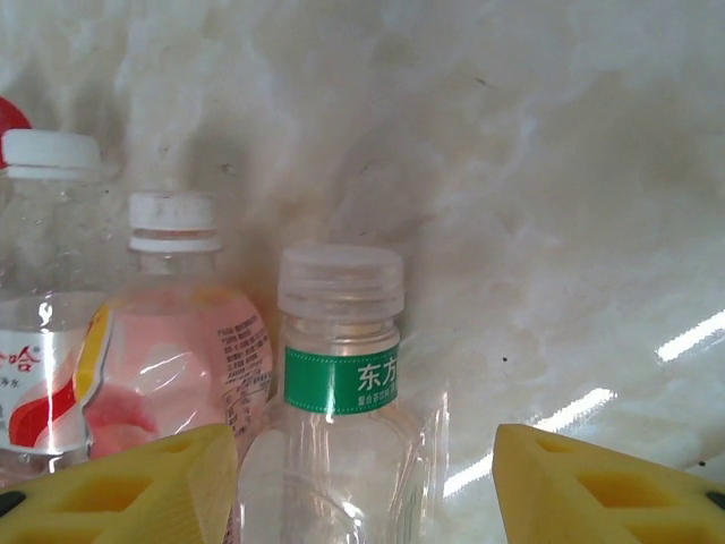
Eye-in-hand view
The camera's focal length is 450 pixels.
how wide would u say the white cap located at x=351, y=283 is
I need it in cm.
about 2.3 cm
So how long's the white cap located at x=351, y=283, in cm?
about 3.8 cm
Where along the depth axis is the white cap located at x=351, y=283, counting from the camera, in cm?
about 13.1 cm
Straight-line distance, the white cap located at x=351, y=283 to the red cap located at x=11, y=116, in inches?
about 6.9 in
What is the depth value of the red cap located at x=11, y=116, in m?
about 0.190 m
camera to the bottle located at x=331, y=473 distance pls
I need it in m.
about 0.194 m
